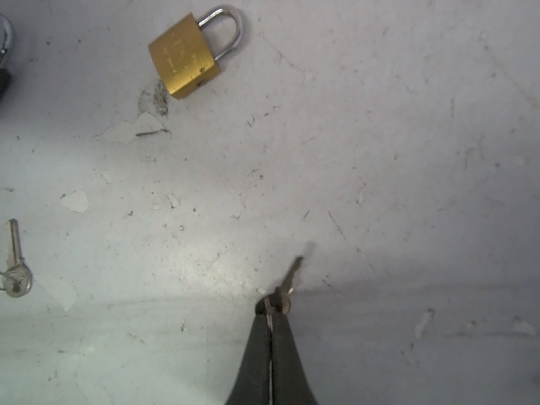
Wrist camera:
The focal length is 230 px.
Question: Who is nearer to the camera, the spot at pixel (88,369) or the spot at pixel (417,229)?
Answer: The spot at pixel (417,229).

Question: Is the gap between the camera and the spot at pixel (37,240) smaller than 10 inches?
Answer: Yes.

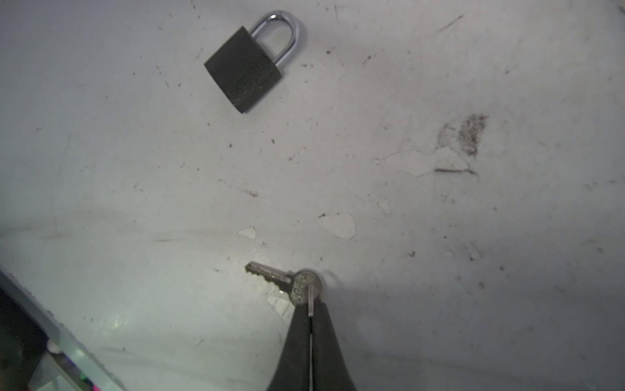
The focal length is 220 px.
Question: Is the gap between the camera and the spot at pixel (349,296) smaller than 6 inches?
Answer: Yes.

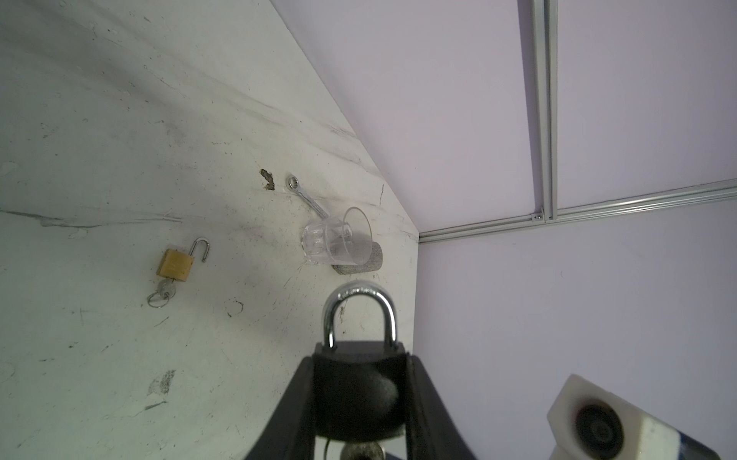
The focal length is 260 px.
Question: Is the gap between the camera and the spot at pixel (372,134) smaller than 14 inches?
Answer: No.

